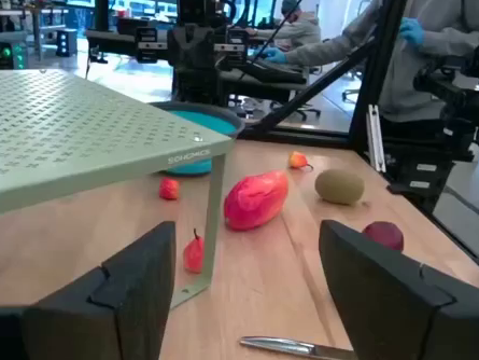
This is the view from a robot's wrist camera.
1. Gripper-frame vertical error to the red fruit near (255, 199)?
down by 121 mm
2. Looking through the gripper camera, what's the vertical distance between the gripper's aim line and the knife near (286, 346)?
down by 174 mm
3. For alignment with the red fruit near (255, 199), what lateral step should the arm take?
right by 40 mm
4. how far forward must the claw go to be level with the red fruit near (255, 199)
roughly 289 mm
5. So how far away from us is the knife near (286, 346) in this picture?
roughly 281 mm
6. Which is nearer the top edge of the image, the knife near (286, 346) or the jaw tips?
the jaw tips
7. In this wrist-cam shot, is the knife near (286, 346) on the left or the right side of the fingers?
right
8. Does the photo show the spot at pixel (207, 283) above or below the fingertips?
below
